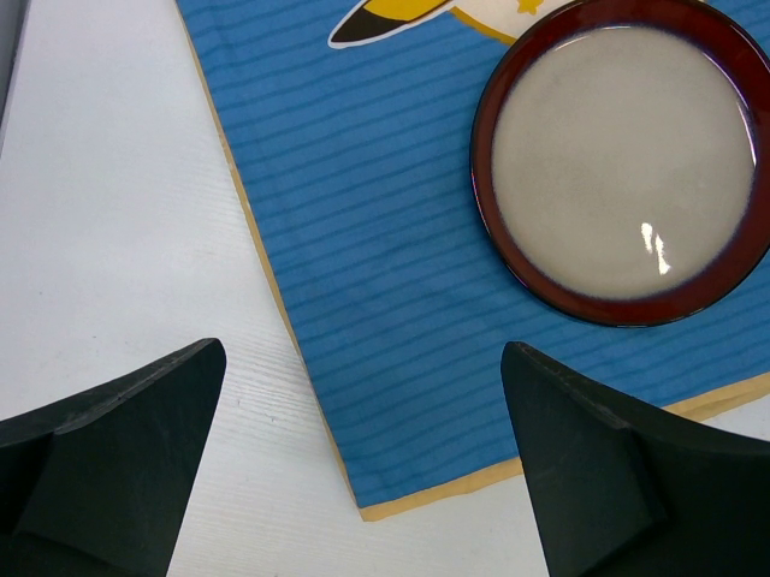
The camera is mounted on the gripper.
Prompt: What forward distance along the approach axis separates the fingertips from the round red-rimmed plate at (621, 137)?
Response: ~18.5cm

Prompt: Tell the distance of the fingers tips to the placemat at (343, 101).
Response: ~19.7cm

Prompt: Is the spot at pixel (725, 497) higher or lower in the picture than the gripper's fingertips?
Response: lower

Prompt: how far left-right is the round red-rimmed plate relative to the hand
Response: 15.8cm to the right

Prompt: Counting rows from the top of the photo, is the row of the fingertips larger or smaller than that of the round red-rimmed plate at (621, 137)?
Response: larger

